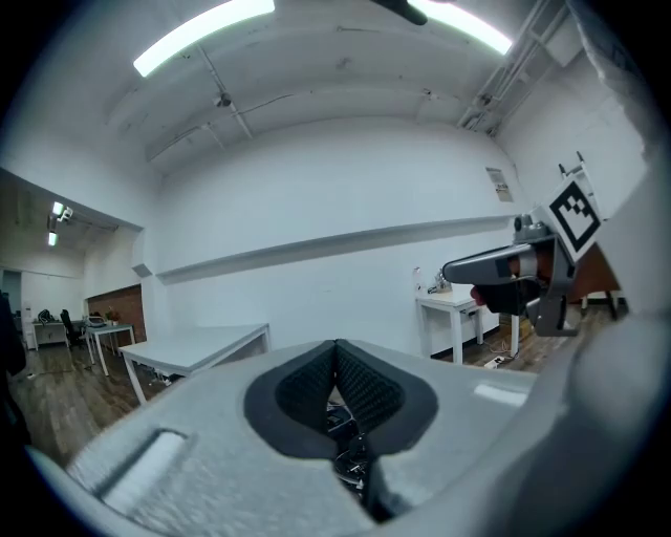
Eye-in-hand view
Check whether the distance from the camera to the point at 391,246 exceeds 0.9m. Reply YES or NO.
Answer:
YES.
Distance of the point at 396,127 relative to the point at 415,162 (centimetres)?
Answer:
About 62.4cm.
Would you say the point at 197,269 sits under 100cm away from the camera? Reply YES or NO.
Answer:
NO.
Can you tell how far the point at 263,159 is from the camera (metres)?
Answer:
About 1.588m.
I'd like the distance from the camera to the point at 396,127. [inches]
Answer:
About 63.7in.
